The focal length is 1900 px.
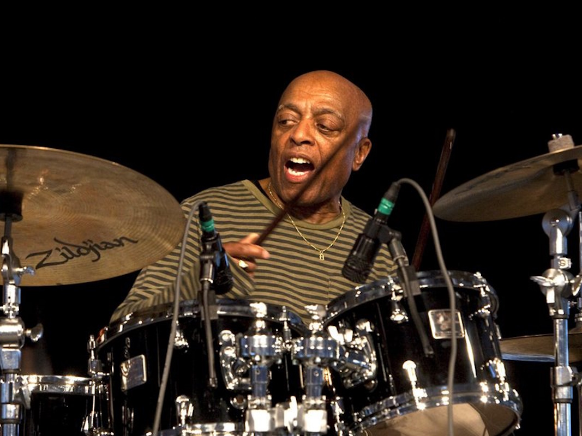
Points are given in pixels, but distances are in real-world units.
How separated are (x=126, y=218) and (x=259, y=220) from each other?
1.66 meters

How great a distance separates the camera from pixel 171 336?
13.6 ft

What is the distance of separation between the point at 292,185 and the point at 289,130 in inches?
7.8

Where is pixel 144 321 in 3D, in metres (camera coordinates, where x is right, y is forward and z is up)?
(-0.35, 4.56, -0.25)

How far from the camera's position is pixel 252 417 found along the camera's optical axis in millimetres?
4004

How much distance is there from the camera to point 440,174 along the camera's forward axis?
6.12 metres

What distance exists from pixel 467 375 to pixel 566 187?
3.72ft

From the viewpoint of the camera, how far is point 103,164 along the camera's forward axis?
4400 mm

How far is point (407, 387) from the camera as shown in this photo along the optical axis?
4.57m

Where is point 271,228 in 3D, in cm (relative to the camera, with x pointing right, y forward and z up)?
(-5, 526, -3)

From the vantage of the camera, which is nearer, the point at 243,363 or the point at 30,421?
the point at 243,363

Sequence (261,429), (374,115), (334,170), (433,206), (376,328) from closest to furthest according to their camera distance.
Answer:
(261,429), (376,328), (433,206), (334,170), (374,115)

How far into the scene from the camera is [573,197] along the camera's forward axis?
5486 millimetres

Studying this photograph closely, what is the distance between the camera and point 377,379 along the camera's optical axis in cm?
465

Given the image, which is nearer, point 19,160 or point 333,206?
point 19,160

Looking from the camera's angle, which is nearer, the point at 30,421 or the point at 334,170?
the point at 30,421

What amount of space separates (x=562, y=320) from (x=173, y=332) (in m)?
1.58

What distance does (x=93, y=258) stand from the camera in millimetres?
5259

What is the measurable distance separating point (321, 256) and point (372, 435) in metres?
1.57

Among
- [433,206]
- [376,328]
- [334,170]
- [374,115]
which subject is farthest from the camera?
[374,115]

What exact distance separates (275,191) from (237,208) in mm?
280

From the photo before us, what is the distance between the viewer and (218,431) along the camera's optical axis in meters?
4.32

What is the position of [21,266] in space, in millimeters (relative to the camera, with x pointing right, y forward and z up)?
(-719, 5069, -129)
